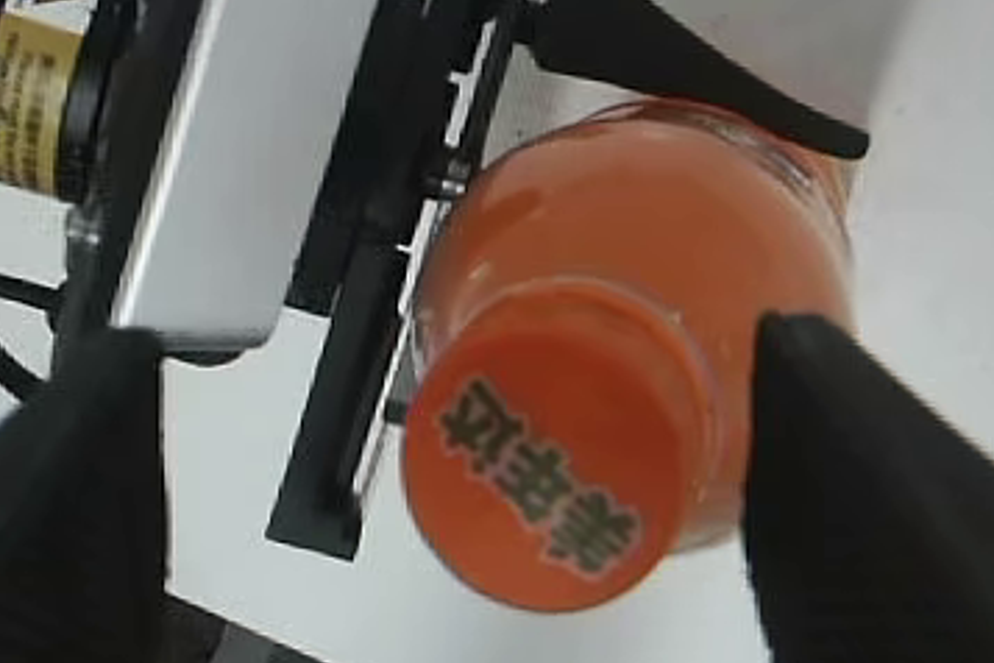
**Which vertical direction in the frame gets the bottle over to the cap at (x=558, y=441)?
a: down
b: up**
a: down

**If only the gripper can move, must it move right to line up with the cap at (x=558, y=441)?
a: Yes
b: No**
a: Yes

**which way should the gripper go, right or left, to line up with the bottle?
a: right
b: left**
a: right

